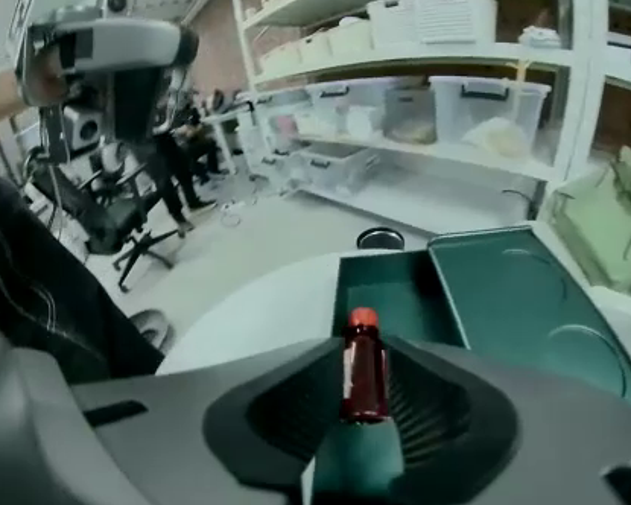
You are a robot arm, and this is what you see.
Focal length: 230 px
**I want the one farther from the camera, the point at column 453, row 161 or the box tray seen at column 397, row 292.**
the point at column 453, row 161

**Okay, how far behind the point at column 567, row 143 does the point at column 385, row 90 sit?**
The gap is 40.0 centimetres.

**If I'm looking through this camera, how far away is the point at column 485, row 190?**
It's 120.4 centimetres away.

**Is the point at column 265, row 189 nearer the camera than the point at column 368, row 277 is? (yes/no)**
no

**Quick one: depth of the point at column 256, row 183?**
The depth is 252.3 centimetres.

